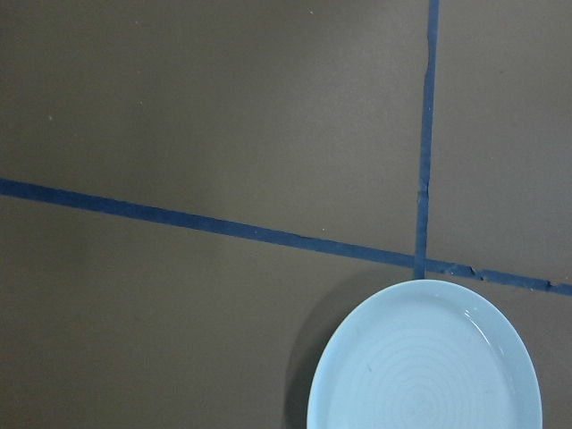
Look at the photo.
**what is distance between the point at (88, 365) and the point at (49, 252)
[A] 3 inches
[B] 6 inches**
A

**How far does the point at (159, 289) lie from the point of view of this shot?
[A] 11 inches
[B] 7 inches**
A

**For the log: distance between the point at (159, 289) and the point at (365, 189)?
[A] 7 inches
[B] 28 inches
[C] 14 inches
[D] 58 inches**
A

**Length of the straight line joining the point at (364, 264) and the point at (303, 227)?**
2 inches

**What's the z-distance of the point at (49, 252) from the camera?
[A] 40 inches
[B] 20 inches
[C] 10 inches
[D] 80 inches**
C

